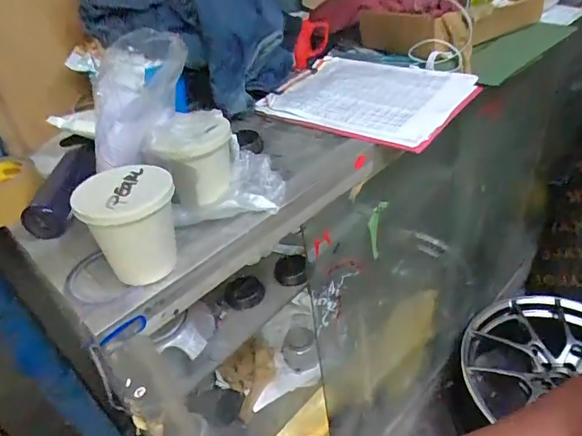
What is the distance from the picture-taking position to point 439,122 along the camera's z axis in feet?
2.133

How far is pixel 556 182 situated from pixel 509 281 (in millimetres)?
374

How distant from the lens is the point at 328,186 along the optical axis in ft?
1.931

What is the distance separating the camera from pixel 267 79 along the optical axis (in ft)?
2.475

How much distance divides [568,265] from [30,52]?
71.62 inches

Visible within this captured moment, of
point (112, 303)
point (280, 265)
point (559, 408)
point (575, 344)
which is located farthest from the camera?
point (575, 344)

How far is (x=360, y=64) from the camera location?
81.8 centimetres

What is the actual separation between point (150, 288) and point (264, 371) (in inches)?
21.62

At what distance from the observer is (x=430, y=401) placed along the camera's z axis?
1407mm

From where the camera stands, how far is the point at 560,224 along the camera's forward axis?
1637mm

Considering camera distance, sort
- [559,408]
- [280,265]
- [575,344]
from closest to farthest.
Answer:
[559,408], [280,265], [575,344]

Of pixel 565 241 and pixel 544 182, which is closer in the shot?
pixel 544 182

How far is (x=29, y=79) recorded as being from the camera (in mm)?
678

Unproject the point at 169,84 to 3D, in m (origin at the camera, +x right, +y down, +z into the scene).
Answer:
(-0.138, -0.152, 0.509)

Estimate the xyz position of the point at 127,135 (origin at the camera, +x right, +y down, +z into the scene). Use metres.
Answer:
(-0.169, -0.086, 0.463)

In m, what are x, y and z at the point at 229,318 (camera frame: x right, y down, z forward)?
(-0.096, 0.157, 0.697)

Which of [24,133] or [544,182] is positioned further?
[544,182]

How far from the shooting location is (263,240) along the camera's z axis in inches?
21.12

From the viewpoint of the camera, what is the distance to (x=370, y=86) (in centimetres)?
75.9

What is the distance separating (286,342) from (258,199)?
568 mm

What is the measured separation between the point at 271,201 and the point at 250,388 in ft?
1.773

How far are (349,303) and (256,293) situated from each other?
39.5 cm

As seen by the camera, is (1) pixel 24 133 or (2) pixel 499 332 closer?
(1) pixel 24 133
